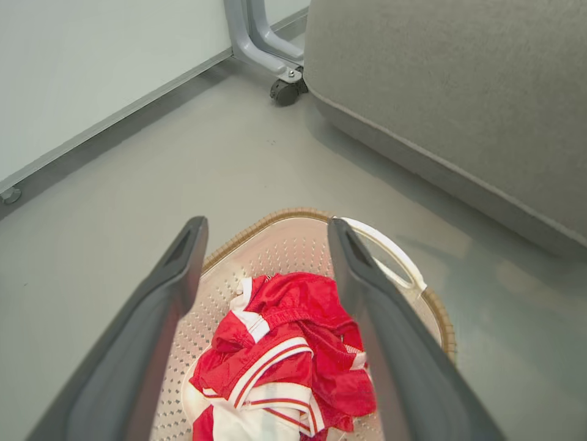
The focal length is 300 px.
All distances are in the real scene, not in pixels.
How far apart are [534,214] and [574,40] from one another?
199 mm

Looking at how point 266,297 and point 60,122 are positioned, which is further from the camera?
point 60,122

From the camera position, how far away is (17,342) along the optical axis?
40.2cm

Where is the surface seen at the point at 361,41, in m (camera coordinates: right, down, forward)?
(0.091, -0.240, 0.401)

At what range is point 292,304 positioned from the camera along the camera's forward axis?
0.364 m

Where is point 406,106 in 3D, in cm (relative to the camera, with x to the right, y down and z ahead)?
(15.2, -15.4, 41.5)

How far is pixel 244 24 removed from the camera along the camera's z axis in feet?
2.158

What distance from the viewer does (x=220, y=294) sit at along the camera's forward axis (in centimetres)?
35.4

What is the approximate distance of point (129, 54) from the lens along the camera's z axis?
517 mm

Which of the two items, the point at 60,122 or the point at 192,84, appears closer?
the point at 60,122

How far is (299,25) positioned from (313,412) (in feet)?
2.952

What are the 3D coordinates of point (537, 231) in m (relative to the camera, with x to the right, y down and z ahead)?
(0.320, 0.015, 0.421)

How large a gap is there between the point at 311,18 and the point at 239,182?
0.960ft

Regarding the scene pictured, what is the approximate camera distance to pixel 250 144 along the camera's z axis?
61.4cm

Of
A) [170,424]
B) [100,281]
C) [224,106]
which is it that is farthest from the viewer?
[224,106]

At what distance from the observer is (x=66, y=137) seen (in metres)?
0.513

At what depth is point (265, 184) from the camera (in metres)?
0.559

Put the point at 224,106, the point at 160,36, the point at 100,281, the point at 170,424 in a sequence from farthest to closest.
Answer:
1. the point at 224,106
2. the point at 160,36
3. the point at 100,281
4. the point at 170,424

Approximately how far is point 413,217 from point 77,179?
25.64 inches

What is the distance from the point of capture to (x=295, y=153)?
0.602 metres

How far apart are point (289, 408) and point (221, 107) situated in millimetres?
611

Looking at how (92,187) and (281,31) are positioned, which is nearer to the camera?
(92,187)

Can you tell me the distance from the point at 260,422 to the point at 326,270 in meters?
0.187
